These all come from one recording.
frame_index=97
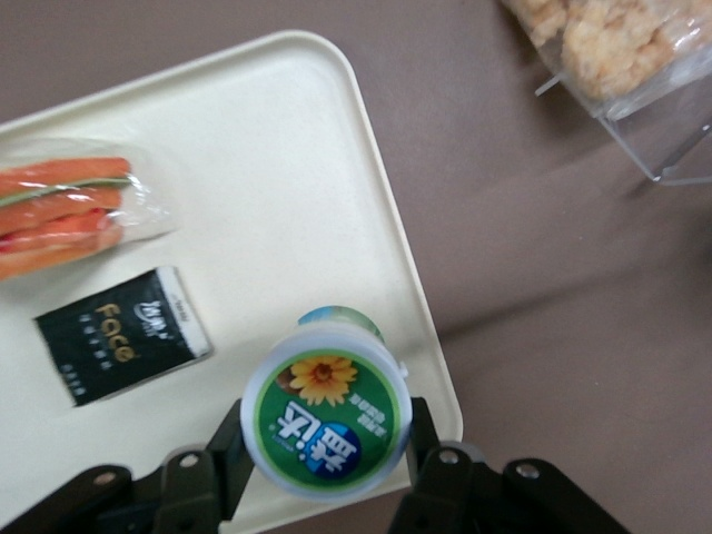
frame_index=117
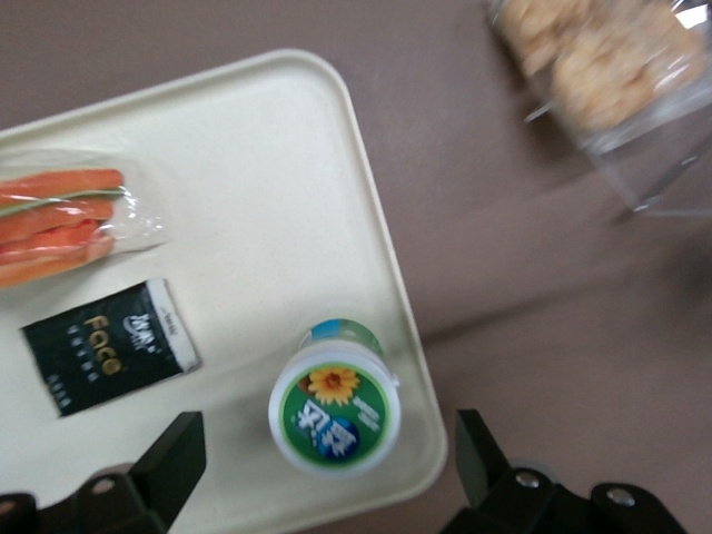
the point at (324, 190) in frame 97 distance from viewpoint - 0.248 meters
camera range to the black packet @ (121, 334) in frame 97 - 0.226 meters
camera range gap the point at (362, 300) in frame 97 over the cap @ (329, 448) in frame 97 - 0.119 meters
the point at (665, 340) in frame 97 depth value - 0.258 meters
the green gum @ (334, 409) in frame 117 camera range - 0.174 meters
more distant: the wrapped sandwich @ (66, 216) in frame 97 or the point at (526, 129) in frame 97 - the point at (526, 129) in frame 97
